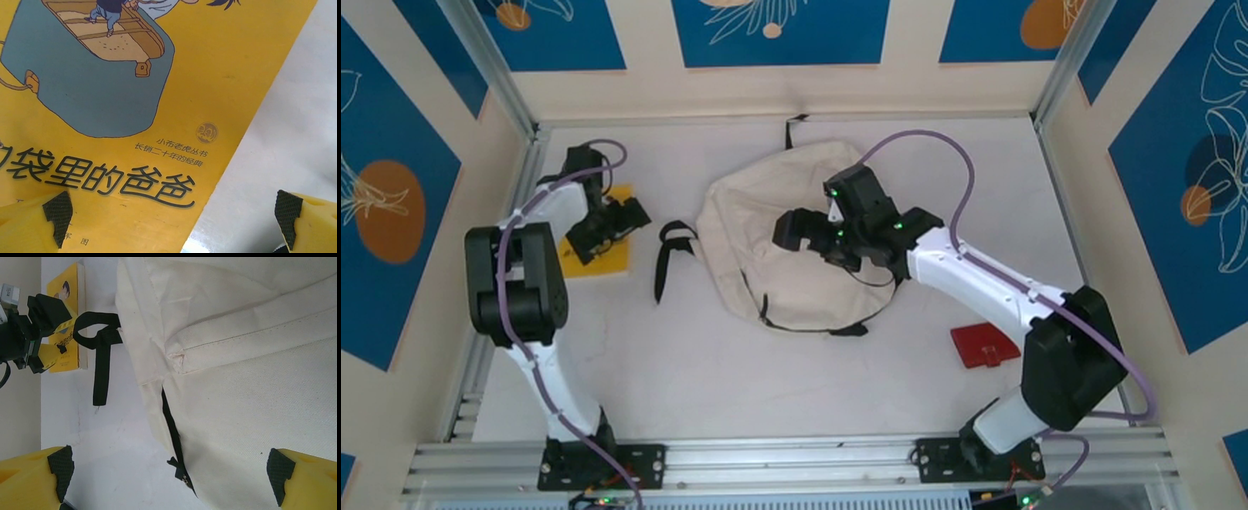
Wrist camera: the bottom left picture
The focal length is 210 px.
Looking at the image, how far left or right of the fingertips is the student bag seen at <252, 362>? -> Something like 0.072m to the right.
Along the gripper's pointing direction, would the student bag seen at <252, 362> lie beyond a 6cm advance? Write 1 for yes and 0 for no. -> 1
